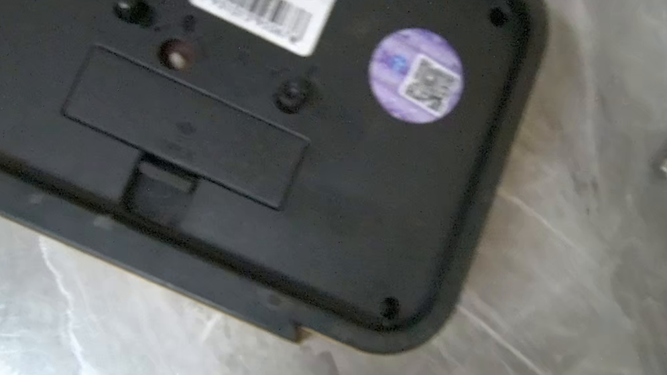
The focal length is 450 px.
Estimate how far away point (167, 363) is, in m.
0.136
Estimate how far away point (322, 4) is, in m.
0.114
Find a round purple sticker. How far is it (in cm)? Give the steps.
Position in the image: (414, 70)
Endpoints: (369, 76), (462, 76)
Size in pixels = 462 - 369 = 93 px
Physical size ≈ 2.4 cm
Distance = focal length × physical size / size in pixels = 450 × 2.4 / 93 = 11.6 cm
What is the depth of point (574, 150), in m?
0.155
